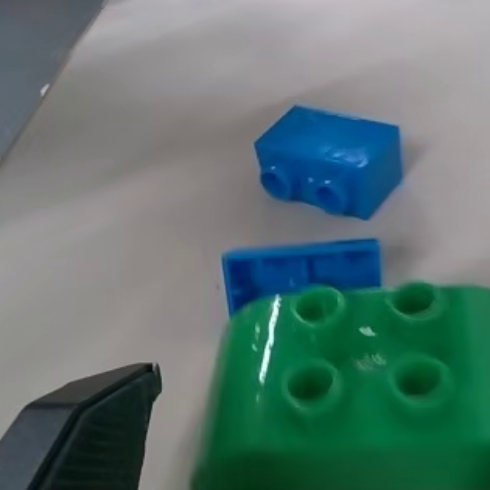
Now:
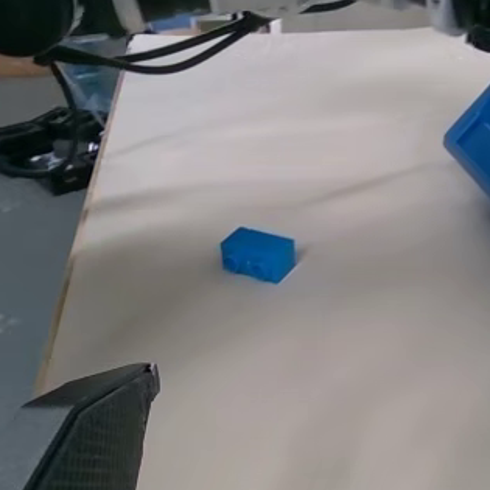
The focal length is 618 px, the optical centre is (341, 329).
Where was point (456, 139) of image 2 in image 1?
out of view
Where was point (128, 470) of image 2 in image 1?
on the gripper
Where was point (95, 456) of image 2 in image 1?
on the gripper
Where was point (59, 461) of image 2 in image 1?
on the gripper
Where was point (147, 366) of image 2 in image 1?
on the gripper
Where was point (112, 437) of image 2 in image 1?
on the gripper
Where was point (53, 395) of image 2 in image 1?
on the gripper
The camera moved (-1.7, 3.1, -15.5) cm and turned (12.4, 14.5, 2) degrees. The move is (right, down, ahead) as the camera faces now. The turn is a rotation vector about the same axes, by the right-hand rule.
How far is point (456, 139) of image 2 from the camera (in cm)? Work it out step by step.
In image 1: out of view, so can't triangulate
Depth by eye ≈ 35.7 cm
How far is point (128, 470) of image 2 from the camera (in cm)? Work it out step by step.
In image 1: it moves with the camera, so can't triangulate
Depth by eye ≈ 8.7 cm
